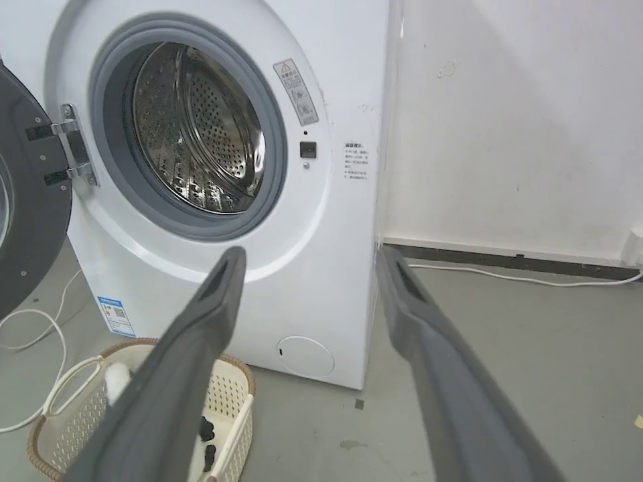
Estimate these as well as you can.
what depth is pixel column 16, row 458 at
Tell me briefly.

Pixel column 16, row 458 sits about 0.533 meters away.

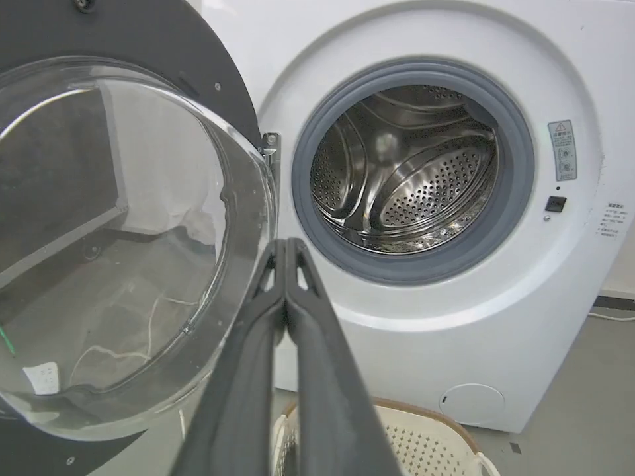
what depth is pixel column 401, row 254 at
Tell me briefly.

Pixel column 401, row 254 sits about 0.558 meters away.

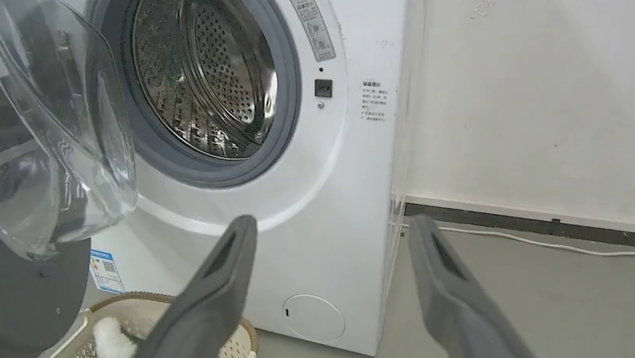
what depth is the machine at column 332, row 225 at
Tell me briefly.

The machine at column 332, row 225 sits about 0.550 meters away.

